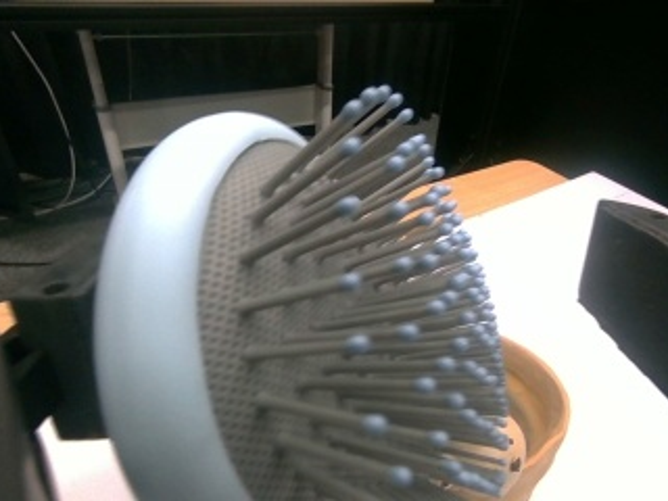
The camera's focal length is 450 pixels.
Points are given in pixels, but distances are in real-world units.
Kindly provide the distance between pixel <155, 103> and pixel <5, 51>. 0.38m
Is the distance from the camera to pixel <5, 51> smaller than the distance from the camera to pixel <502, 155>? yes
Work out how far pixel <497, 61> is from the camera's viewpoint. 1.32m
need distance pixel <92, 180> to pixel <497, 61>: 1.48m
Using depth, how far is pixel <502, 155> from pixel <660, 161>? 0.49m
